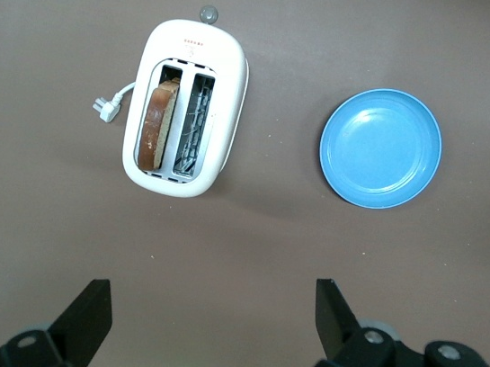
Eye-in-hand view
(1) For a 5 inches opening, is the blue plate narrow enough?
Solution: No
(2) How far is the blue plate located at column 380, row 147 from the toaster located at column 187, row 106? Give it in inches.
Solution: Around 13.4 inches
